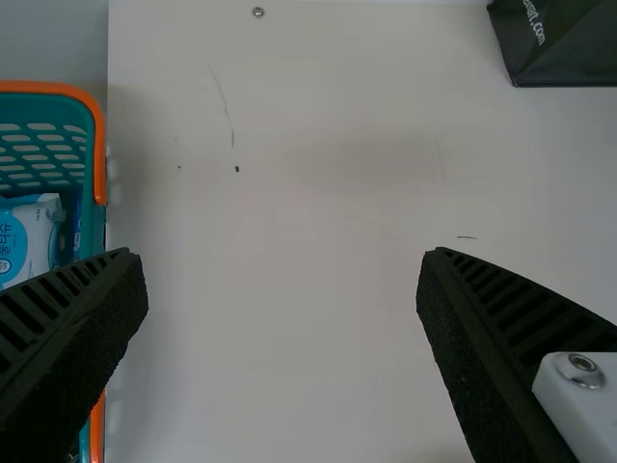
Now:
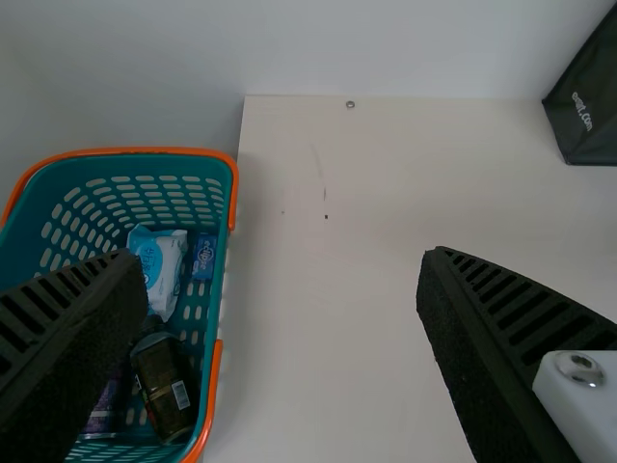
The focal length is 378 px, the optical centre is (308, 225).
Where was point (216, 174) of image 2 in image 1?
[74, 119]
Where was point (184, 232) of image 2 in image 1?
[55, 197]
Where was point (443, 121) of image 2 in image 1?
[376, 34]
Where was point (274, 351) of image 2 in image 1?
[183, 350]
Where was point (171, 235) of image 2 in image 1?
[35, 203]
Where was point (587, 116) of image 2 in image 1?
[539, 26]
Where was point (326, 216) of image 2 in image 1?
[236, 168]
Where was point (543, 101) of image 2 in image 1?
[488, 7]
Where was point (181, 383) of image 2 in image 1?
hidden
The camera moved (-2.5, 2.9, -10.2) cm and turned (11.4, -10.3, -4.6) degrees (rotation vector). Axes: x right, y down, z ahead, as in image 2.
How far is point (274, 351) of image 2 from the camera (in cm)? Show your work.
In image 1: (183, 350)
Lens distortion: small
Corrected for the turn = (183, 350) rotated by (-11.4, 10.3, 4.6) degrees = (235, 424)
Disparity in y = 424 - 351 = 73 px
Pixels from centre = 424 - 225 = 199 px
Depth = (focal length * move down - pixels from centre * move ahead) / disparity = (378 * 2.9 - 199 * (-10.2)) / 73 = (1096.2 - (-2029.8)) / 73 = 3126 / 73 = 42.8 cm
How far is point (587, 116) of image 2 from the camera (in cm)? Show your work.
In image 1: (539, 26)
Lens distortion: small
Corrected for the turn = (539, 26) rotated by (-11.4, 10.3, 4.6) degrees = (634, 116)
Disparity in x = 634 - 587 = 47 px
Pixels from centre = 634 - 308 = 326 px
Depth = (focal length * move right - pixels from centre * move ahead) / disparity = (378 * (-2.5) - 326 * (-10.2)) / 47 = (-945 - (-3325.2)) / 47 = 2380.2 / 47 = 50.6 cm
